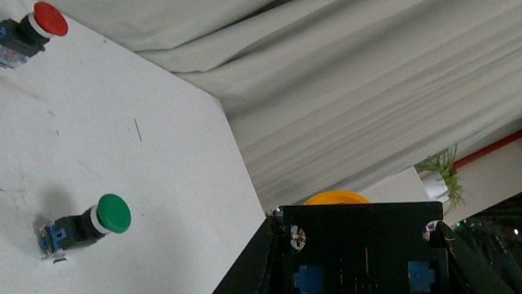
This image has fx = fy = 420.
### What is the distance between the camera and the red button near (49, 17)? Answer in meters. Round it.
The red button near (49, 17) sits about 0.42 m away.

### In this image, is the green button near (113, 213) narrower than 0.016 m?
no

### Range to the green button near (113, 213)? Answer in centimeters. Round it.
Looks like 37 cm.

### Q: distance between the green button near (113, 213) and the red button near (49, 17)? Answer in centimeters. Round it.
They're about 21 cm apart.

